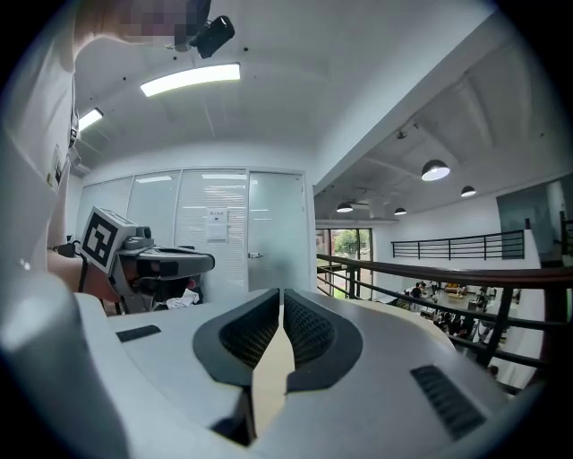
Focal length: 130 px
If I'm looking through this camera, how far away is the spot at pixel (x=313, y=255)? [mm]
The spot at pixel (x=313, y=255) sits 2067 mm from the camera.

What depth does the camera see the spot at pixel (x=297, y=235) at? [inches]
From where the picture was taken, the spot at pixel (x=297, y=235) is about 84 in away.

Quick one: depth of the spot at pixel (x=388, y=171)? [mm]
In camera coordinates, the spot at pixel (x=388, y=171) has a depth of 3806 mm.

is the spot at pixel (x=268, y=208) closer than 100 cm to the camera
nope

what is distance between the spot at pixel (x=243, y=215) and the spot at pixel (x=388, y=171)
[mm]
The straight-line distance between the spot at pixel (x=243, y=215) and the spot at pixel (x=388, y=171) is 4821 mm.

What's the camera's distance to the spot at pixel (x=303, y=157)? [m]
The z-distance from the camera to the spot at pixel (x=303, y=157) is 2.25 m.

